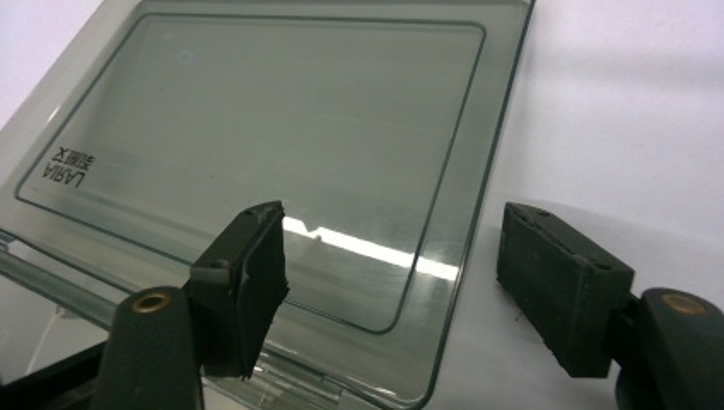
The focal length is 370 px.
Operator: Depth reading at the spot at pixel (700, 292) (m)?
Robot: 0.092
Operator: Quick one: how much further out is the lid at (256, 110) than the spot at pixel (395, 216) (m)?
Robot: 0.030
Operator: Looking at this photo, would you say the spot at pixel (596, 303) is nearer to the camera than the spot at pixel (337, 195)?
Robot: Yes.
